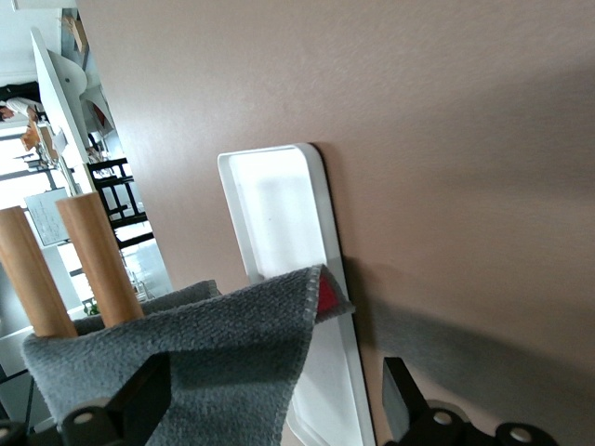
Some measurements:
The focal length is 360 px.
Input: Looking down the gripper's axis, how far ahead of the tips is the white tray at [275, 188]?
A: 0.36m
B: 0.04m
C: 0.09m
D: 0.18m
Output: B
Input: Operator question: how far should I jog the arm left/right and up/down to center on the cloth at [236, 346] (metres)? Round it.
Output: Left by 0.01m, then up by 0.02m.
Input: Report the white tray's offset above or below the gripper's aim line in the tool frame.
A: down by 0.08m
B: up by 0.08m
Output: B
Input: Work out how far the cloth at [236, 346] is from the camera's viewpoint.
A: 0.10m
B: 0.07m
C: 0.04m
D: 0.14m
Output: D
